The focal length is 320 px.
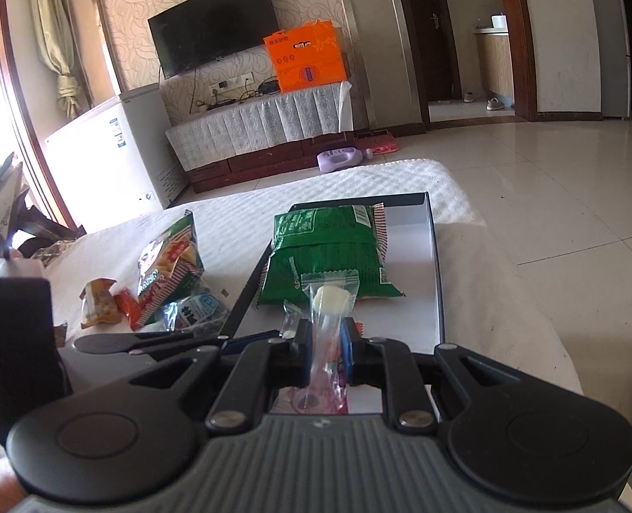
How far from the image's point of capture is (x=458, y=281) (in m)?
0.284

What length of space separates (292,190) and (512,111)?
9.038 ft

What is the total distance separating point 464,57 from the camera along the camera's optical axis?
2.705 meters

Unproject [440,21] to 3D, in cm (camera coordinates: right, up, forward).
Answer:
(130.5, 248.9, 253.7)

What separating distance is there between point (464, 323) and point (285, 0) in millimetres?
2328

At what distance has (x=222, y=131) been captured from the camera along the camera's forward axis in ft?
6.084

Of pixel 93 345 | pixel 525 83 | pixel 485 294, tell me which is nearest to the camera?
pixel 93 345

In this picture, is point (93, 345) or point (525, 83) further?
point (525, 83)

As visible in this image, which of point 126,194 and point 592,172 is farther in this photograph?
point 126,194

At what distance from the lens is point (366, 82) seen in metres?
1.968

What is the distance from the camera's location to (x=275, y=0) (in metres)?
1.672

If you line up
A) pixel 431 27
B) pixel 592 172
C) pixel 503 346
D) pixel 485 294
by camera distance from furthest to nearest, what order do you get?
1. pixel 431 27
2. pixel 592 172
3. pixel 485 294
4. pixel 503 346

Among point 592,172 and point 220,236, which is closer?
point 220,236

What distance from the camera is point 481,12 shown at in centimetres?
234.8

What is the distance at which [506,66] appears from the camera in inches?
86.38

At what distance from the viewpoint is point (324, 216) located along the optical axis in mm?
292

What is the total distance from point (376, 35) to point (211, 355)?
230.1 centimetres

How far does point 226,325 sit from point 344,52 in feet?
6.714

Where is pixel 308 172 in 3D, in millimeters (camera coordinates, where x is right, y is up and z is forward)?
(-48, 516, 1933)

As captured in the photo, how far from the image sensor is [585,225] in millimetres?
925

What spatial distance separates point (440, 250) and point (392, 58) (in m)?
2.071

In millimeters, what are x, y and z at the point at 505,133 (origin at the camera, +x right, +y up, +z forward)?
(1328, 856, 1848)

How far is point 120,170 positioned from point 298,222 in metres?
2.050
